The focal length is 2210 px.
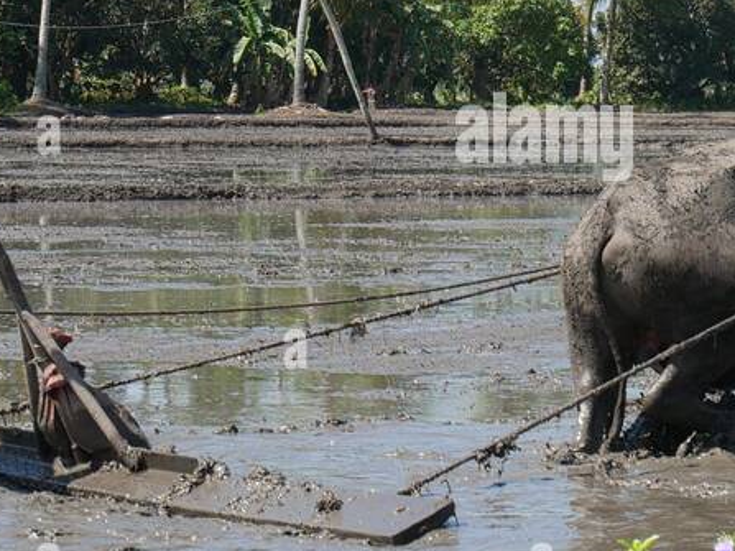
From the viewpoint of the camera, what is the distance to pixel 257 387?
40.6 feet

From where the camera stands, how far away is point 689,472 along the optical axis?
9.57 metres

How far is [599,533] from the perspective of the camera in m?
8.32

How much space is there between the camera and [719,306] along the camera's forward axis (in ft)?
31.4

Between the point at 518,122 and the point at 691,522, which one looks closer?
the point at 691,522

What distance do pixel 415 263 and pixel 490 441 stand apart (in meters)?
10.1

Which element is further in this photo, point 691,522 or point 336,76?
point 336,76

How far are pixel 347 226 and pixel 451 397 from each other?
13.2m

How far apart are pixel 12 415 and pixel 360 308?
6.87m

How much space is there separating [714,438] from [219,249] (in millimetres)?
12382

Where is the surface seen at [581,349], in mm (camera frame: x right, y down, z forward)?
(945, 328, 9766)

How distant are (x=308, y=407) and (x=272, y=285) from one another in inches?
266

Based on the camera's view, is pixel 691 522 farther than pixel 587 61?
No

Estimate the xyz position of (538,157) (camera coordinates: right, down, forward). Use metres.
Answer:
(3.41, -2.36, 44.04)

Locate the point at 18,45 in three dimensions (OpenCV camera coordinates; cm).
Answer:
(-845, -561, 5459)

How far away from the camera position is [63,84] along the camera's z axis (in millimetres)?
56425

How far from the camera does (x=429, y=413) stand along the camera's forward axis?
11.5 metres

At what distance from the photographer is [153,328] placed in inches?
595

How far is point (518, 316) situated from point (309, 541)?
27.9 feet

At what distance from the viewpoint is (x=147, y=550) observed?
7684 mm

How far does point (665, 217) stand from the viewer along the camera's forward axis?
9.47m
